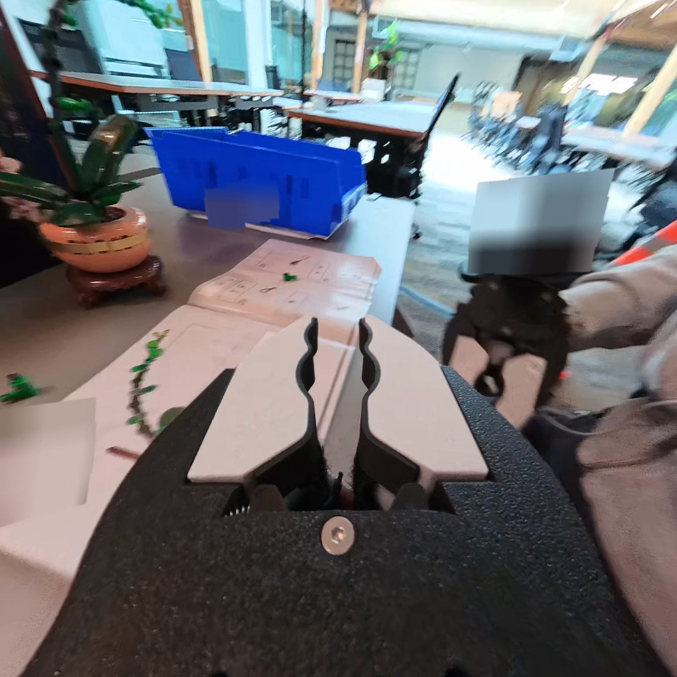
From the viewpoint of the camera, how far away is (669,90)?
424.9 cm

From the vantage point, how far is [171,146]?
0.396 metres

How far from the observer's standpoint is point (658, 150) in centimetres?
264.7

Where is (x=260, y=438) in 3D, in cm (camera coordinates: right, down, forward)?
(-2.0, 2.5, 7.2)

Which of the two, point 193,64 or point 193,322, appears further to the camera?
point 193,64

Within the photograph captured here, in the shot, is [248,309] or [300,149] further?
[300,149]

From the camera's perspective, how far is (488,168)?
15.754 feet

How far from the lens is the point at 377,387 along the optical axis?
3.40 inches

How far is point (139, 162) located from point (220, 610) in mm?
916

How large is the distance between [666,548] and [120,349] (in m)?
0.394

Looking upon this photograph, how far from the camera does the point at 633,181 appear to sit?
3952mm

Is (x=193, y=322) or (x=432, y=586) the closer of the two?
(x=432, y=586)

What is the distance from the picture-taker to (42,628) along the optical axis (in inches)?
4.50

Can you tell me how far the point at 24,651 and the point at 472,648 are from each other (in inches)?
6.87

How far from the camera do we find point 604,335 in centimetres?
27.8

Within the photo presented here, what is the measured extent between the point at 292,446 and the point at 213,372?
0.177 meters

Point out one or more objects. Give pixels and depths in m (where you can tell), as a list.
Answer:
- open instruction booklet (293, 282): 0.340 m
- printed green stem (137, 387): 0.206 m
- grey sleeve (622, 304): 0.270 m
- desk (91, 329): 0.246 m
- brick-built potted plant (99, 238): 0.235 m
- blue bin (256, 179)

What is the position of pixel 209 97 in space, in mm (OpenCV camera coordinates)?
(-1149, -2153, 2533)
